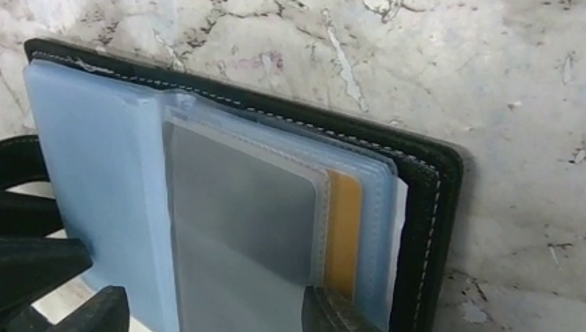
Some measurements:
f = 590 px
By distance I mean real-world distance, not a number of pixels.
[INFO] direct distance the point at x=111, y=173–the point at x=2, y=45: 8.6 centimetres
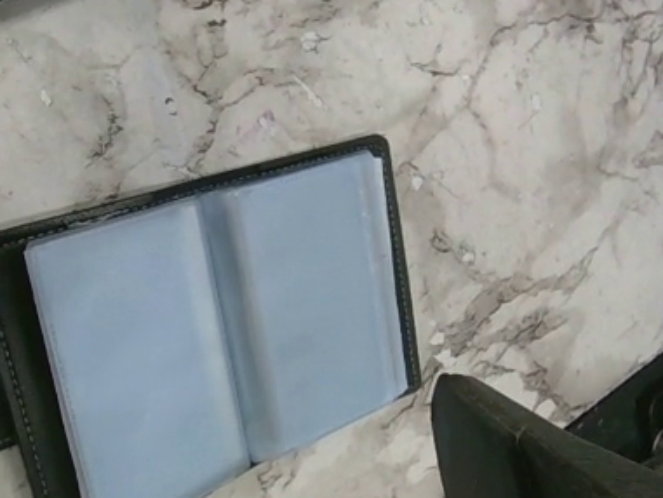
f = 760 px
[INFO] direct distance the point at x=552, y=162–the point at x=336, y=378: 16.2 centimetres
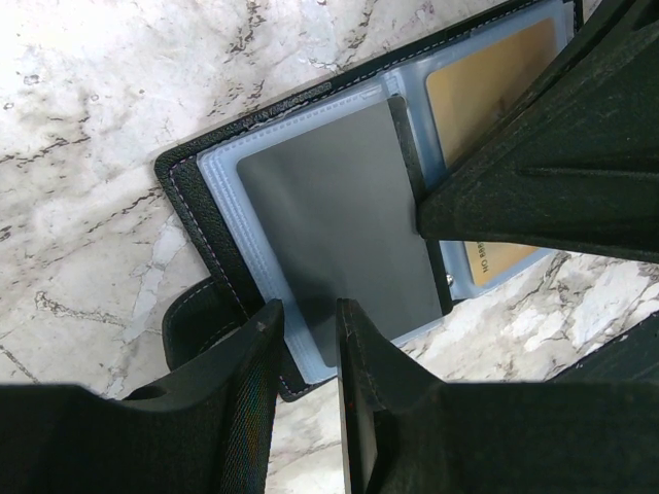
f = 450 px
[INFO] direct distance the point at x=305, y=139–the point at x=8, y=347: 10.6 centimetres
